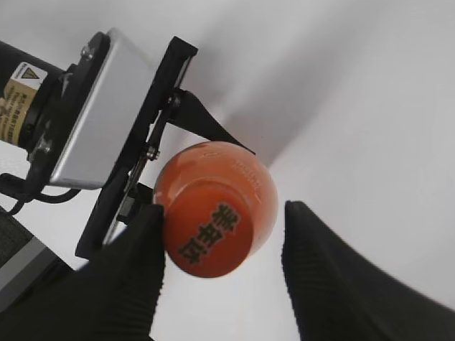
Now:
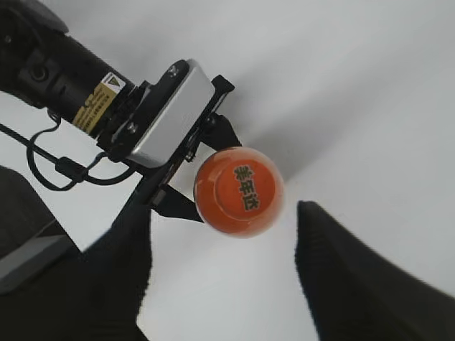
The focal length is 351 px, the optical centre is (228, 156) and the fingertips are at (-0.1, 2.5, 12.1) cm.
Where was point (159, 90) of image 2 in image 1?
[74, 84]
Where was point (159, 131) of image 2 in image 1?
[82, 144]
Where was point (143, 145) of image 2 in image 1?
[64, 169]
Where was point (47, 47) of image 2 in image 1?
out of view
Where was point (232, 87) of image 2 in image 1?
[194, 50]
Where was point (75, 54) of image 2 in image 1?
out of view
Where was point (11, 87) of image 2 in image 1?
out of view
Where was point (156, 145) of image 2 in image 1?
[84, 164]
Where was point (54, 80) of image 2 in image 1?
out of view
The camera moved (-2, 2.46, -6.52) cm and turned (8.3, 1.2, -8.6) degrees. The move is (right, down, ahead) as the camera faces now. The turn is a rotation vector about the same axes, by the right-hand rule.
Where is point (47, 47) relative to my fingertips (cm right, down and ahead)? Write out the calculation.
In image 1: out of view, so can't triangulate
Depth ≈ 25.2 cm
Right of the camera ≈ -12.8 cm
Down from the camera ≈ -7.7 cm
From the fingertips = (right, down, depth) - fingertips = (-12.8, -7.7, 25.2) - (-0.1, 2.5, 12.1) = (-12.7, -10.2, 13.1) cm
Between the fingers? no
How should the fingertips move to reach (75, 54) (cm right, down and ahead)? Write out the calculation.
In image 1: out of view, so can't triangulate
Depth ≈ 26.5 cm
Right of the camera ≈ -11.4 cm
Down from the camera ≈ -7.7 cm
From the fingertips = (right, down, depth) - fingertips = (-11.4, -7.7, 26.5) - (-0.1, 2.5, 12.1) = (-11.3, -10.2, 14.4) cm
Between the fingers? no
